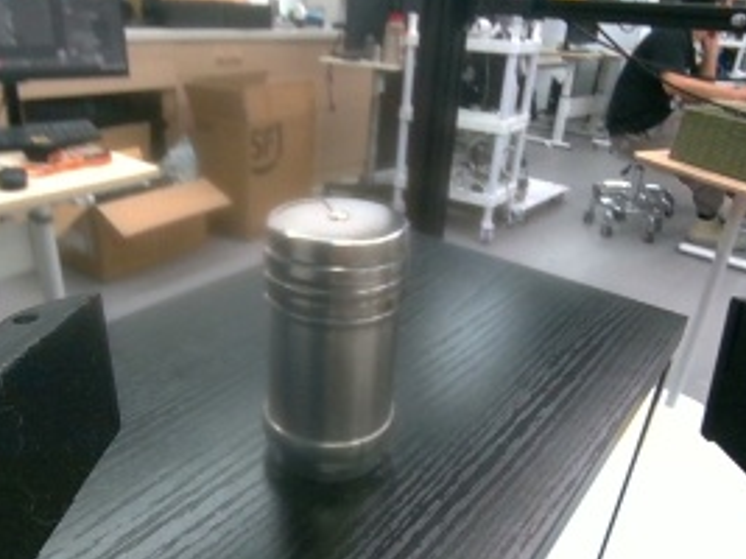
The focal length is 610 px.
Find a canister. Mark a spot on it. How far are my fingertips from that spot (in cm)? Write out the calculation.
Where the fingertips would meet: pixel (399, 335), depth: about 11.4 cm
Canister: pixel (333, 336), depth: about 16.3 cm
Ahead = object depth - fingertip depth = 16.3 - 11.4 = 4.9 cm
Right of the fingertips: about -1.3 cm
Down from the fingertips: about 0.4 cm
Distance = sqrt(ahead^2 + right^2 + down^2) = sqrt(4.9^2 + (-1.3)^2 + 0.4^2) = 5.1 cm
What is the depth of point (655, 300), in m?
2.355
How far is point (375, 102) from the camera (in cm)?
301.0
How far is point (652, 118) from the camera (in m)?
2.712
